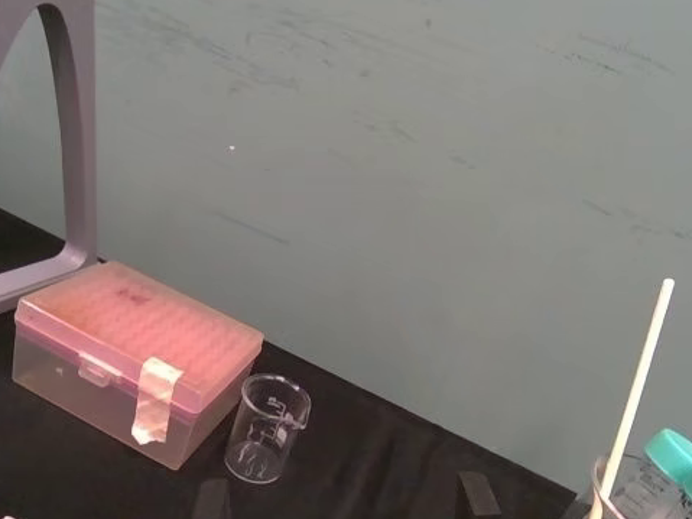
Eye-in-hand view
**Question:** For the surface at (x=49, y=380) and the surface at (x=676, y=469), which is farther from the camera? Tell me briefly.
**Answer:** the surface at (x=49, y=380)

**Question:** For the surface at (x=500, y=476) and the surface at (x=168, y=448), which is farther from the camera? Tell me briefly.
**Answer:** the surface at (x=500, y=476)

**Question:** For the surface at (x=113, y=285) and the surface at (x=558, y=9), which is farther from the camera? Tell me briefly.
**Answer:** the surface at (x=558, y=9)

**Question:** So how far is the surface at (x=113, y=285) from the surface at (x=558, y=9)? Tell me briefly.
**Answer:** My estimate is 49.8 cm.

**Question:** What depth would a depth sensor at the camera report for the surface at (x=526, y=91)? Tell me briefly.
**Answer:** Approximately 60.6 cm.

**Question:** Distance between the surface at (x=526, y=91) and the surface at (x=168, y=448) please
Tell me briefly.
**Answer:** It comes to 50.2 cm.

